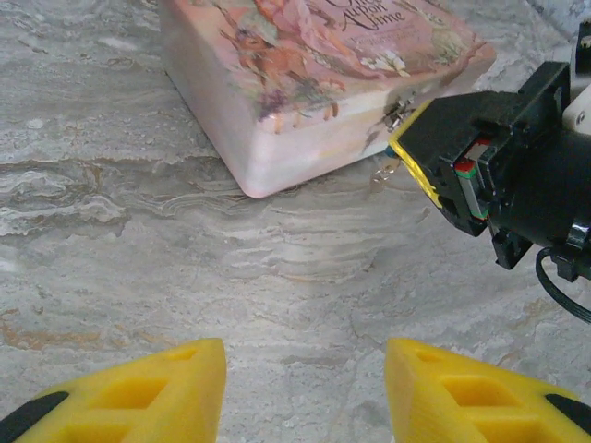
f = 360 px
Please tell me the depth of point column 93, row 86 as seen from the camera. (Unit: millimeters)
304 millimeters
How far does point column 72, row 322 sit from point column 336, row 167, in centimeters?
21.6 centimeters
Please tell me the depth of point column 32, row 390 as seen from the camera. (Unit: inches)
7.7 inches
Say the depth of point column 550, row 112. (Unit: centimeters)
16.3 centimeters
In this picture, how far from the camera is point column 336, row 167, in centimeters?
30.0 centimeters
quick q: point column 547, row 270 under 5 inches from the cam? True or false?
false
